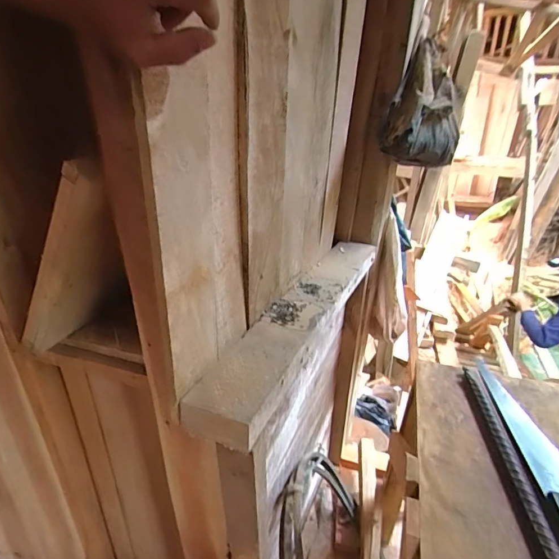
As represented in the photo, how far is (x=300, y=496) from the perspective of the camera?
788 mm

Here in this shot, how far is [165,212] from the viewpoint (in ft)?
1.24

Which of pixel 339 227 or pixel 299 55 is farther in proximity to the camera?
pixel 339 227

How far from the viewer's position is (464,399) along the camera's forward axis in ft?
2.30

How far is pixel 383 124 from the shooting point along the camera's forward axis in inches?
30.05

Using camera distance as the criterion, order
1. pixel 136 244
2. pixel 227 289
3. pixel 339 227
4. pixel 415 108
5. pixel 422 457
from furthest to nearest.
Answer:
pixel 339 227 > pixel 415 108 > pixel 422 457 > pixel 227 289 > pixel 136 244

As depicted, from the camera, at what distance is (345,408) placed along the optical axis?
3.979 ft

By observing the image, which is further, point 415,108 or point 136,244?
point 415,108

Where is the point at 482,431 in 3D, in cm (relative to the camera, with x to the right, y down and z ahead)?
(33.5, 25.0, 64.0)

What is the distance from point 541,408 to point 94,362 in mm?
762

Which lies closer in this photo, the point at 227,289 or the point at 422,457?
the point at 227,289

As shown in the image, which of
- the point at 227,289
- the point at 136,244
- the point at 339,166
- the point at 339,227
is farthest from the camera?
the point at 339,227

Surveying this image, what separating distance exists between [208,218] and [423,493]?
475 millimetres

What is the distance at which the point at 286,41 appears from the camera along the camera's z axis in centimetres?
50.9

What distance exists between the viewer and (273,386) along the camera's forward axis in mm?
504

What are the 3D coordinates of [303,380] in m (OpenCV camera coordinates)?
(0.050, 0.210, 0.820)

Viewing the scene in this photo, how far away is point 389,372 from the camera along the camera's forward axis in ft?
7.69

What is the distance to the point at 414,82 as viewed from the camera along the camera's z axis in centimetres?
71.5

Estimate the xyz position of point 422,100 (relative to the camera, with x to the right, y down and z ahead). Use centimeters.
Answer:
(26.6, -33.1, 71.9)

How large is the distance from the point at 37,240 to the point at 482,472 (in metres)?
0.79

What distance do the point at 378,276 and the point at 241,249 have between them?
528mm

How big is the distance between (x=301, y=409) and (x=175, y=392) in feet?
1.46

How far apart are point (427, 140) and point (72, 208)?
0.65 m
